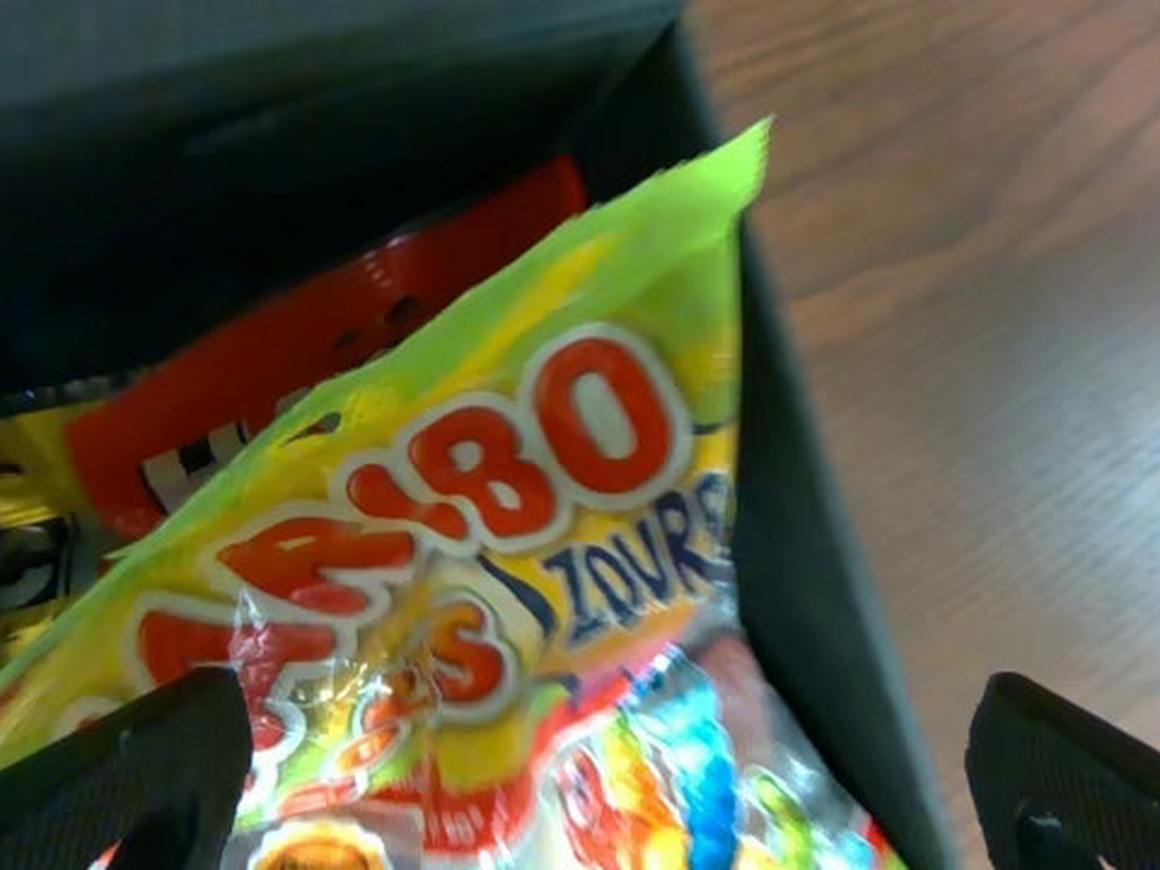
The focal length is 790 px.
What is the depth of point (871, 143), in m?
0.23
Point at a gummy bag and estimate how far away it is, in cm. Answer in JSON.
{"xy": [443, 557], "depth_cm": 11.1}
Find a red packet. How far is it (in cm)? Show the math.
Location: (153, 443)
Edge pixels: (90, 491), (482, 200)
Span in the image = √((482 - 90)² + (491 - 200)²) = 488 px
Real span ≈ 8.3 cm
Depth = focal length × real span / span in the image = 790 × 8.3 / 488 = 13.4 cm
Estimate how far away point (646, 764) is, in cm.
12.9
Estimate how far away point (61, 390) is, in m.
0.15
